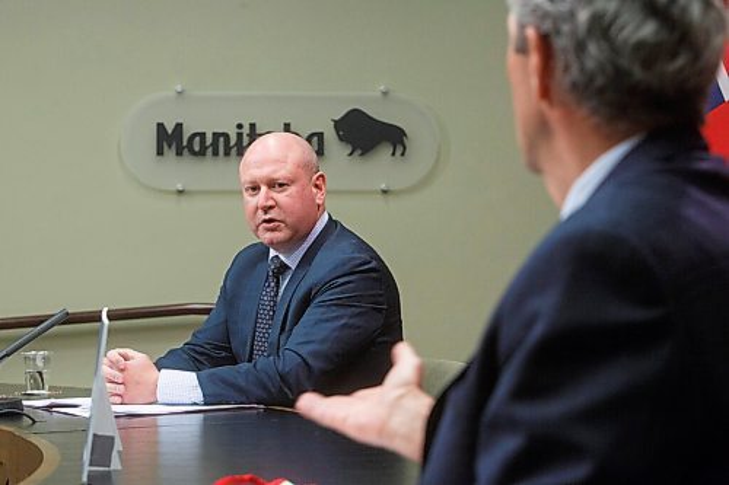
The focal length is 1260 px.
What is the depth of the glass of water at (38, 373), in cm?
345.7
